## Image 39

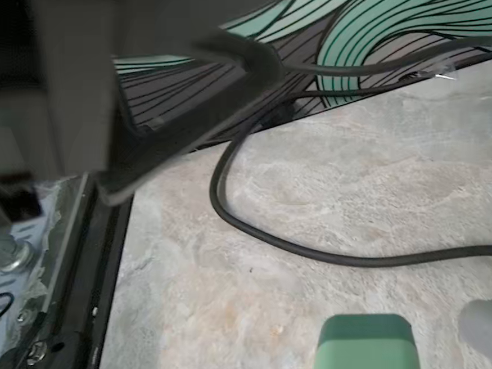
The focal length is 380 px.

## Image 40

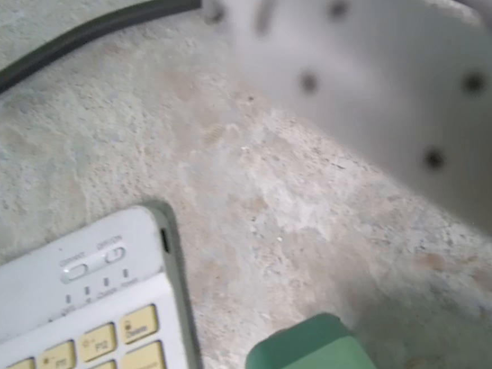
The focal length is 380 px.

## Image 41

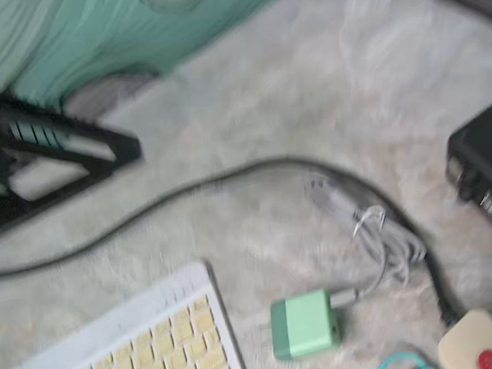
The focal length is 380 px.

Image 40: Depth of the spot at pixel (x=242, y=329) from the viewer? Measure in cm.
13.2 cm

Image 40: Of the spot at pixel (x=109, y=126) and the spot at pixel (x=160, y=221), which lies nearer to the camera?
The spot at pixel (x=160, y=221)

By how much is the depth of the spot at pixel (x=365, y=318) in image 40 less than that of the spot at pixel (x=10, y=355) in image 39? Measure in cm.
24.4 cm

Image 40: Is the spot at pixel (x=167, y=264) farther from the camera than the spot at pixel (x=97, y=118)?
No

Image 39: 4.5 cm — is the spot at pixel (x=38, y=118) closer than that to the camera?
No

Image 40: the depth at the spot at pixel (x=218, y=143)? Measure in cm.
15.5 cm

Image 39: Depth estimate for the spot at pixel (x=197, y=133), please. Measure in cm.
14.2 cm

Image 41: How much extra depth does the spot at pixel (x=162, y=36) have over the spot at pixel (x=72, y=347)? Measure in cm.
23.1 cm

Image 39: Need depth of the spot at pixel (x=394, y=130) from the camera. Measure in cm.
32.9 cm

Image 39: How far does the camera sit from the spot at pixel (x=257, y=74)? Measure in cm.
15.4 cm

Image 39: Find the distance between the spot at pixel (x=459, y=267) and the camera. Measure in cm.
23.6 cm

